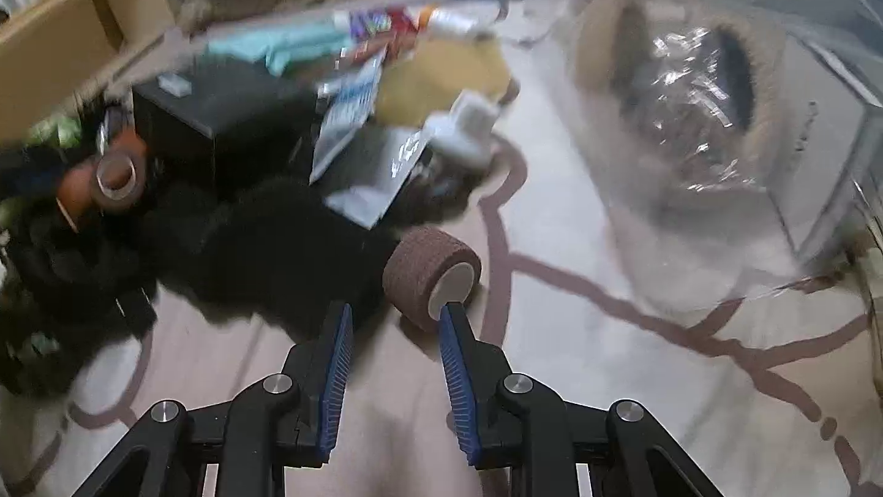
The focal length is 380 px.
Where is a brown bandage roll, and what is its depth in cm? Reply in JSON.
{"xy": [431, 279], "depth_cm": 14.9}
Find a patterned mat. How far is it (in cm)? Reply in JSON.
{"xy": [608, 347], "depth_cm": 14.5}
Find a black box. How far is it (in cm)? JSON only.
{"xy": [223, 120], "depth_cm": 19.9}
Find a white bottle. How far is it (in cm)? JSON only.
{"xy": [465, 132], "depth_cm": 23.0}
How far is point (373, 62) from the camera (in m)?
0.25
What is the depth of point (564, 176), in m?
0.22
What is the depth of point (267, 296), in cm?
18.5
